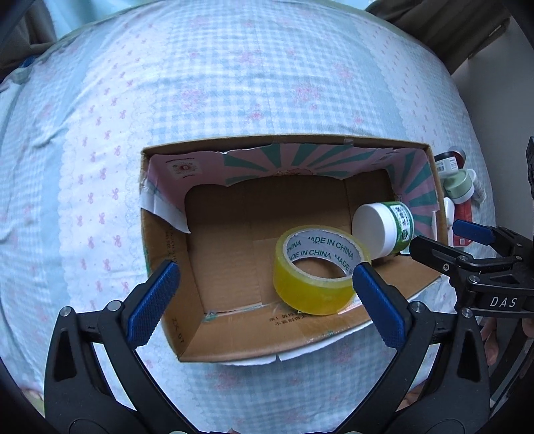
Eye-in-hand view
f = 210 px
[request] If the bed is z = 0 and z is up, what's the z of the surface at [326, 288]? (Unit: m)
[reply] 0.083 meters
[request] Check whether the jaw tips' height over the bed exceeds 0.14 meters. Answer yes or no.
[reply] no
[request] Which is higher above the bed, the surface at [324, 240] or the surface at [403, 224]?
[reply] the surface at [403, 224]
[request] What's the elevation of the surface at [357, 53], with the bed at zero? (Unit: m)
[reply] 0.000 meters
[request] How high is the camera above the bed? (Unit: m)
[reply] 0.230 meters
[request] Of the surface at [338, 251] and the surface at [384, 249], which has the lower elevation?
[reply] the surface at [338, 251]
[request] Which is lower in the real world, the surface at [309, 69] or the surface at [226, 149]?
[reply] the surface at [309, 69]
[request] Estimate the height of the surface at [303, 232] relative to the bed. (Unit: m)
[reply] 0.024 meters
